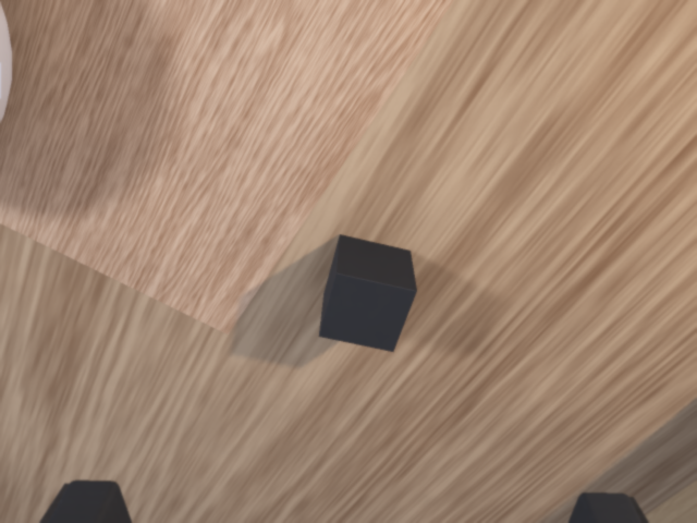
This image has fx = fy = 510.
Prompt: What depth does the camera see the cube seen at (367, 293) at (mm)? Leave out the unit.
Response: 281

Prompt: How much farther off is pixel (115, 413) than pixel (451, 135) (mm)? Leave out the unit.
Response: 119

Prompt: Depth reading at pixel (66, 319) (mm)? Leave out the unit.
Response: 353

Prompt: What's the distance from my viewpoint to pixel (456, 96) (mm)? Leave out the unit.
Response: 270

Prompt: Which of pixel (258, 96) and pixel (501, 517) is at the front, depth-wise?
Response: pixel (258, 96)

